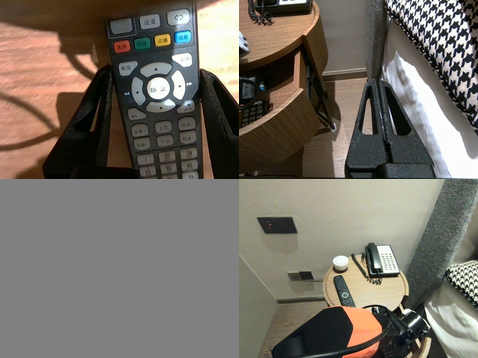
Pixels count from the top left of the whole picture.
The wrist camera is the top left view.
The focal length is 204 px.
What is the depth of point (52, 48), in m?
0.136
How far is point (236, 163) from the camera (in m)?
0.073
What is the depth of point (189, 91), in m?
0.124
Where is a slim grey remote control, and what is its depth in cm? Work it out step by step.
Location: (159, 43)
Edges: (117, 98), (197, 94)
Size in the image = √((197 - 117)² + (98 - 94)²) = 80 px
Real size ≈ 4.9 cm
Depth = focal length × real size / size in the image = 204 × 4.9 / 80 = 12.5 cm
